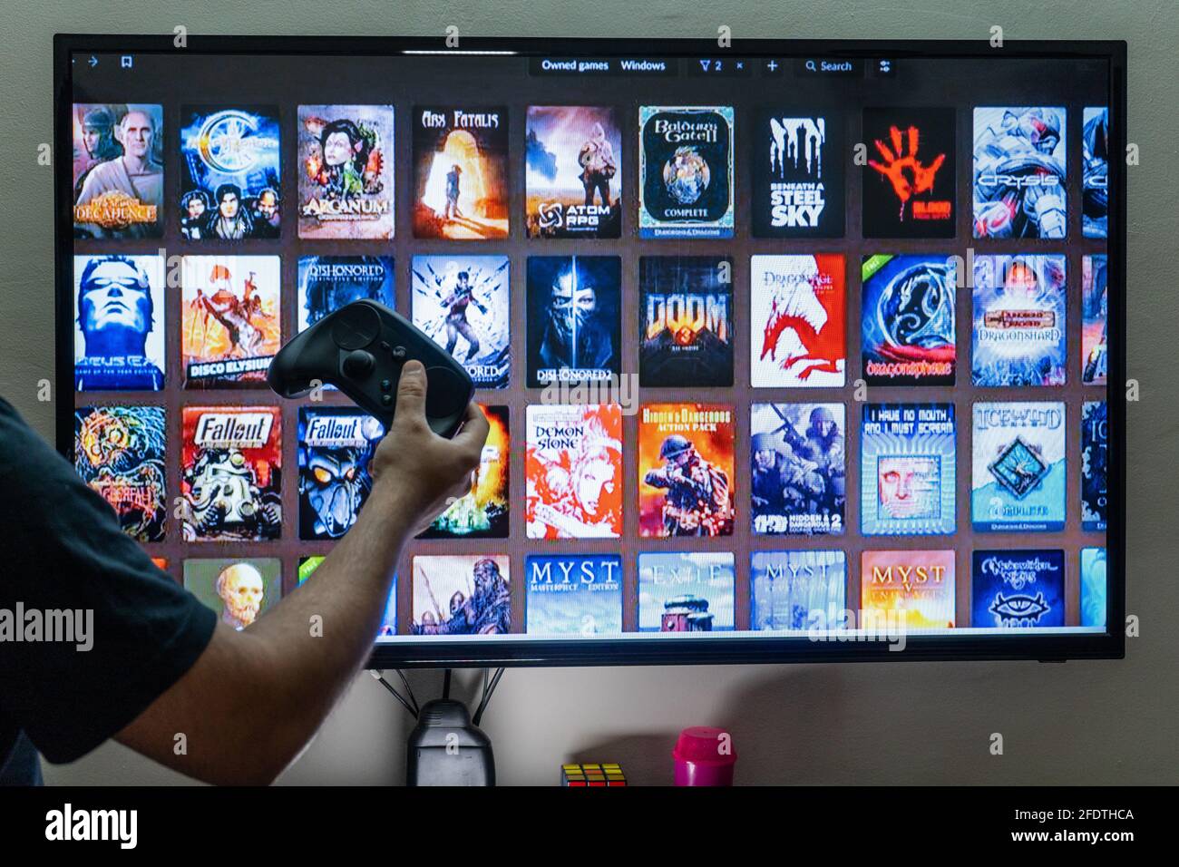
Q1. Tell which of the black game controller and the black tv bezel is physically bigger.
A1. the black tv bezel

